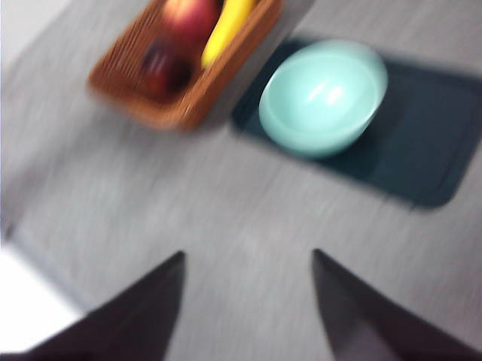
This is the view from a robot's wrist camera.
> What distance is the plum at 168,65 from the robot's fingertips (centimetres)? Just the number.
38.5
> Sighting down the gripper, is the basket at 189,105 within 4 cm of that line? (yes/no)
no
> How far should I advance the hand so its fingertips are level with the basket at 189,105 (centimetres)? Just the number.
29.8
